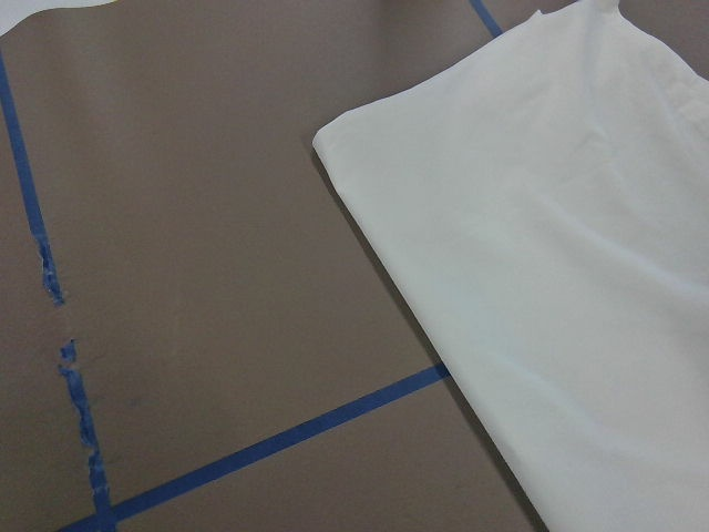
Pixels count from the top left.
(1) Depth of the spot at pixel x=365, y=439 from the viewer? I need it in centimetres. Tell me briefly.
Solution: 32.3 centimetres or so.
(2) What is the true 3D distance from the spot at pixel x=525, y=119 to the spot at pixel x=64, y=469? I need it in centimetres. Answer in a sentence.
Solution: The distance is about 40.7 centimetres.
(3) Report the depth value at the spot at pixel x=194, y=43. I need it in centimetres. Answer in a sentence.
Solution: Its depth is about 43.3 centimetres.
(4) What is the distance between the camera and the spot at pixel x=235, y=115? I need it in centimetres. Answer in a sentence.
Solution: The camera is 40.8 centimetres from the spot at pixel x=235, y=115.
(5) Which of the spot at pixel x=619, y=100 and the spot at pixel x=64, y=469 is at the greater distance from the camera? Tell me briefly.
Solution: Farther: the spot at pixel x=619, y=100
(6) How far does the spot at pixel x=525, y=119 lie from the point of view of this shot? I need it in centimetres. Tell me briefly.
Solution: Around 41.0 centimetres.
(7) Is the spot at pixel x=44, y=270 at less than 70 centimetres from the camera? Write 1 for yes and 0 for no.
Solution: 1
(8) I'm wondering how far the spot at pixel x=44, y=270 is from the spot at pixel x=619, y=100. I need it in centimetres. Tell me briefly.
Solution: Just about 45.8 centimetres.
